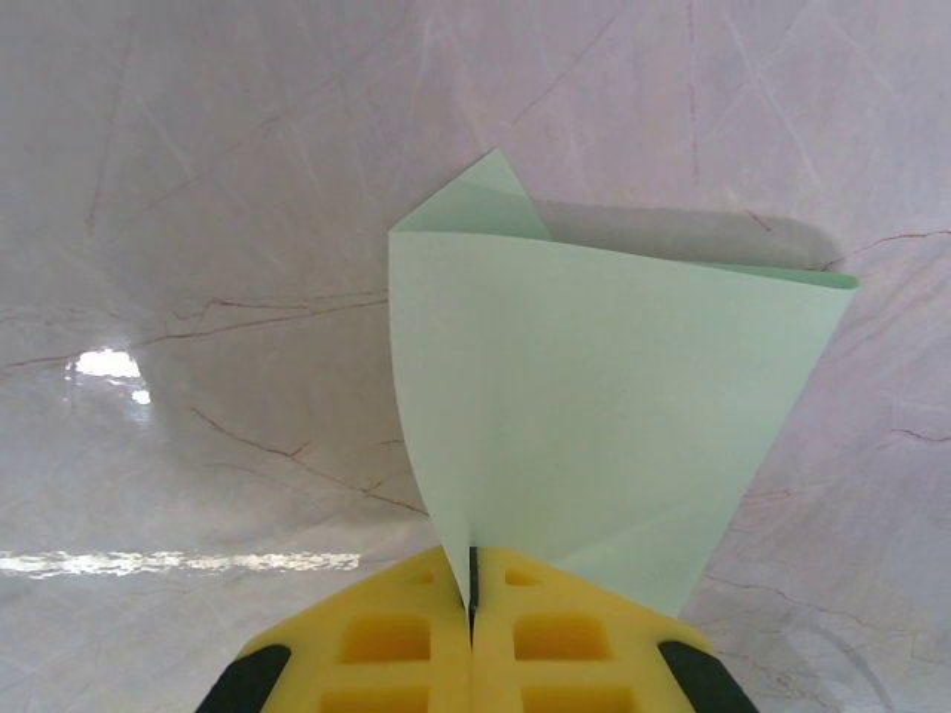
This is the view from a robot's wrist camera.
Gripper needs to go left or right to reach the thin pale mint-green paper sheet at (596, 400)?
Right.
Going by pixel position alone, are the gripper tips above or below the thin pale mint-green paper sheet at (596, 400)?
In the camera image, the gripper tips are below the thin pale mint-green paper sheet at (596, 400).
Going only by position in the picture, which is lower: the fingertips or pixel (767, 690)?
In the picture, pixel (767, 690) appears lower than the fingertips.
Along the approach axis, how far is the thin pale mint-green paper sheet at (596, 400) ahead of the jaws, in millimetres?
Around 18 millimetres to go.
